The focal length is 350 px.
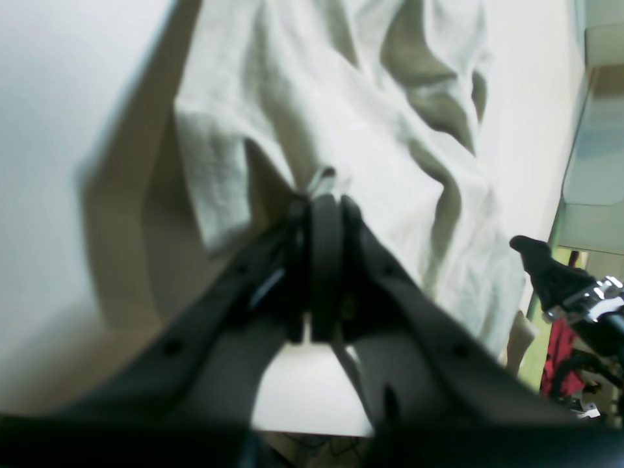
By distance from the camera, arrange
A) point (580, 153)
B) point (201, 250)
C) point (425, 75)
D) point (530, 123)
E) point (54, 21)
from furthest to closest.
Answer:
point (580, 153), point (530, 123), point (425, 75), point (201, 250), point (54, 21)

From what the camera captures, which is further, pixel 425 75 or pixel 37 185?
pixel 425 75

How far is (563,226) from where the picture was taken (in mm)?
794

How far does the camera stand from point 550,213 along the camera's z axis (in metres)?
0.729

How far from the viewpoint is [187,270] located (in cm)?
14.0

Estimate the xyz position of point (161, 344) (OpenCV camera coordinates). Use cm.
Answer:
(-2.7, 2.0, 6.4)

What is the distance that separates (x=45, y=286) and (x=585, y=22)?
3.006 ft

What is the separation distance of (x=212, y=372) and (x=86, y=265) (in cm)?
8.0

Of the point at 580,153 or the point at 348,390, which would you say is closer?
the point at 348,390

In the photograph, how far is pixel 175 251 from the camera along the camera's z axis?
137 millimetres

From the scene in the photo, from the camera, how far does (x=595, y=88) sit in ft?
2.710

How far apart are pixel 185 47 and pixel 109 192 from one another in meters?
0.058

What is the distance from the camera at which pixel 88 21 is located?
0.108m

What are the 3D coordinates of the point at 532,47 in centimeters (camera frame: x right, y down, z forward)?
(28.9, -24.4, 45.7)

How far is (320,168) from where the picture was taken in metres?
0.132

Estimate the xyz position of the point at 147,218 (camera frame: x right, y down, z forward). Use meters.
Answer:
(-0.060, -0.006, 0.129)

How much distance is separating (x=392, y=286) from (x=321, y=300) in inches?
0.96

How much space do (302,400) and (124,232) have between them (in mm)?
144

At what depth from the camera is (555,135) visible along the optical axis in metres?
0.636

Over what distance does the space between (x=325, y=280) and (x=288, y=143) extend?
2.34 inches

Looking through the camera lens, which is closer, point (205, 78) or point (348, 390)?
point (205, 78)

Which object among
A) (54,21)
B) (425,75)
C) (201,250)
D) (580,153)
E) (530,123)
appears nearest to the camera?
(54,21)

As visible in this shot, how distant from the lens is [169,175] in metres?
0.132
